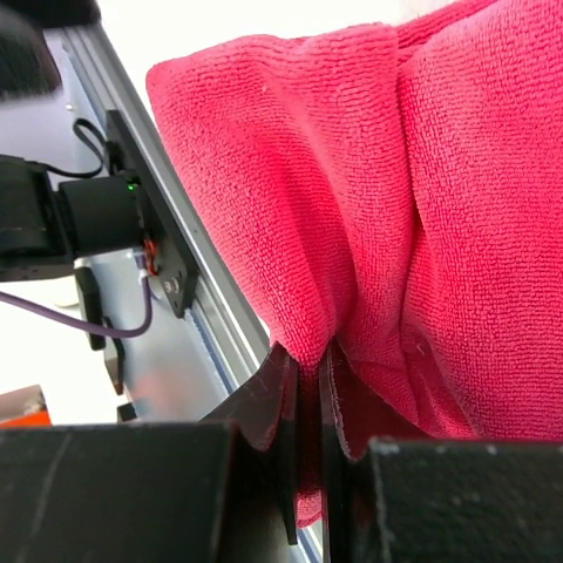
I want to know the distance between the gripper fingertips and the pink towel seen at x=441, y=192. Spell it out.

six centimetres

